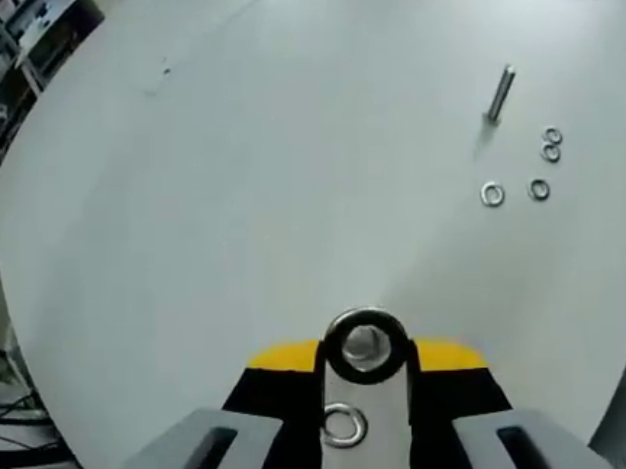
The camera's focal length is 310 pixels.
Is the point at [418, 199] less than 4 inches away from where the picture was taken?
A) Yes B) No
B
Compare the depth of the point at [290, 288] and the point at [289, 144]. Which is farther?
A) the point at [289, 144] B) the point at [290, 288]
A
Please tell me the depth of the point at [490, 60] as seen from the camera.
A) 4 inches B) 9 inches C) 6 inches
B
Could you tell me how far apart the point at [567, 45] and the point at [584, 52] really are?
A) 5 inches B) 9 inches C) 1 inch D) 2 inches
C
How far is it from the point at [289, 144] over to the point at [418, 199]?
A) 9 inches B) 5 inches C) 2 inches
B
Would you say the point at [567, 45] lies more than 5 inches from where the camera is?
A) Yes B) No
A
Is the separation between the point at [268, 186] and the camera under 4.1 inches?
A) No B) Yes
A
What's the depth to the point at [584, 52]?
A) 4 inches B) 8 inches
B
